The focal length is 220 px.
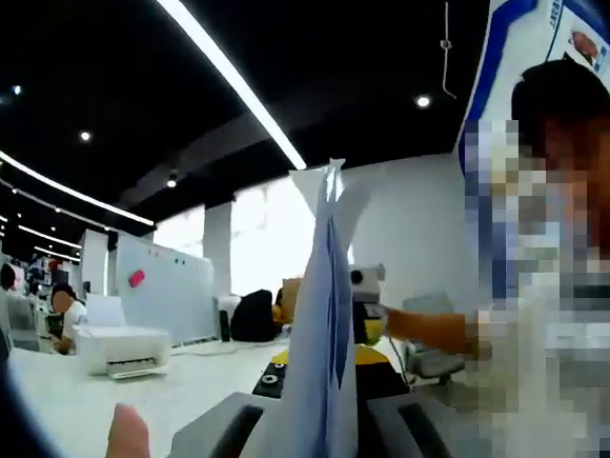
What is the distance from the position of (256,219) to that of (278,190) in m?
0.565

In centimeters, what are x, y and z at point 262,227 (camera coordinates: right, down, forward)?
(-63.4, -1.8, 325.9)

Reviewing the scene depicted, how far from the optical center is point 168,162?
2665 millimetres

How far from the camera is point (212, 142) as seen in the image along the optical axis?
8.344ft

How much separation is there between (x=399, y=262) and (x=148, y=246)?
7.601 ft

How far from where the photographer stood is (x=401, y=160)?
264.7 centimetres

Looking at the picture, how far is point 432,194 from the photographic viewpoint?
7.662 feet

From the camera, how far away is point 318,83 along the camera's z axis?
1.908m

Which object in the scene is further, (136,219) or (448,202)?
(136,219)

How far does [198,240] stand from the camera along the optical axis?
3.666 meters

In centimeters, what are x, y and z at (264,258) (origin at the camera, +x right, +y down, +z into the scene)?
(-57.4, 41.1, 308.0)

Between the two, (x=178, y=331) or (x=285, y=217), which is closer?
(x=178, y=331)

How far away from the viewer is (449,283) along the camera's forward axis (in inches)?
76.46

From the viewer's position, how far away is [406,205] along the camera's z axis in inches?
95.76

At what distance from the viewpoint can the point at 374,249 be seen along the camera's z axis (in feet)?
7.963

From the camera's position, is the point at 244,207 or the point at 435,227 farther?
the point at 244,207

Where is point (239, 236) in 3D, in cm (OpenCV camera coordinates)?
(-103.1, 10.8, 336.5)

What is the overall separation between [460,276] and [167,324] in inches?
104.39

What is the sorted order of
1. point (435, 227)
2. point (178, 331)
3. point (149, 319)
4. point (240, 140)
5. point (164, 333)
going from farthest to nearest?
point (240, 140) > point (435, 227) > point (178, 331) > point (149, 319) > point (164, 333)

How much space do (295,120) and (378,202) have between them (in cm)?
140.5

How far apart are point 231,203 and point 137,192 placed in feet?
6.089

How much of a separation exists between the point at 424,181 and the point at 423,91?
1.136 meters

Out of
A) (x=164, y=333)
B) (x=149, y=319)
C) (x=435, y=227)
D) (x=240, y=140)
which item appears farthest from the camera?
(x=240, y=140)
